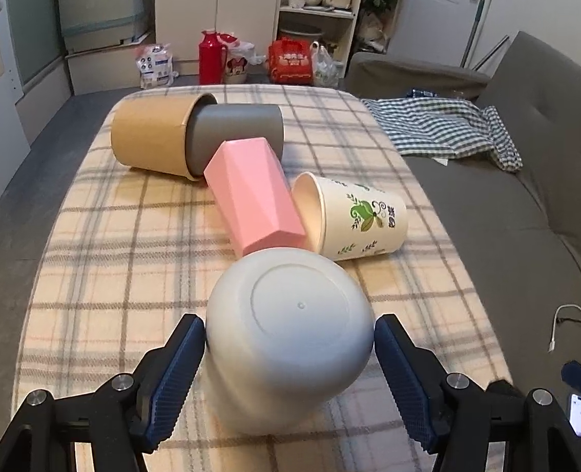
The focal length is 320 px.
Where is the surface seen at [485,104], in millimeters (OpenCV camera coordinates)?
(720, -488, 925)

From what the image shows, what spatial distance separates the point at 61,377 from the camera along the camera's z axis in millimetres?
161

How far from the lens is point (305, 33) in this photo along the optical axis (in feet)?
5.27

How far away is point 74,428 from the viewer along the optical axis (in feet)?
0.19

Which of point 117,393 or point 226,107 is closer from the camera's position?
point 117,393

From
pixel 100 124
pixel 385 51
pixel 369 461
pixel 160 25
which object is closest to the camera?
pixel 369 461

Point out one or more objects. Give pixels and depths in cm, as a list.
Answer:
- plaid table (121, 247): 24.0 cm
- plain white cup (290, 334): 10.2 cm
- pink faceted cup (254, 201): 22.0 cm

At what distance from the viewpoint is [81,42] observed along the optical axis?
1.25m

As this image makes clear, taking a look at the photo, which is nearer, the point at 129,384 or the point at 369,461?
the point at 129,384

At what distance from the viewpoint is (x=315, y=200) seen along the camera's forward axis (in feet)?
0.74

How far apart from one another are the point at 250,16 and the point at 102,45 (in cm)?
86.5

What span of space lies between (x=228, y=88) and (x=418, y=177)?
1.608ft

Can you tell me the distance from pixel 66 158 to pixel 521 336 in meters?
1.61

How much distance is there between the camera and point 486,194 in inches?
28.08

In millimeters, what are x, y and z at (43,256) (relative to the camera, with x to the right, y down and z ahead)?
(-223, 18, 220)

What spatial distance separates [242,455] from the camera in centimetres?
15.6

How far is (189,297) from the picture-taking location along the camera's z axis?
0.22 m

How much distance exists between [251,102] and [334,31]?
5.796 feet
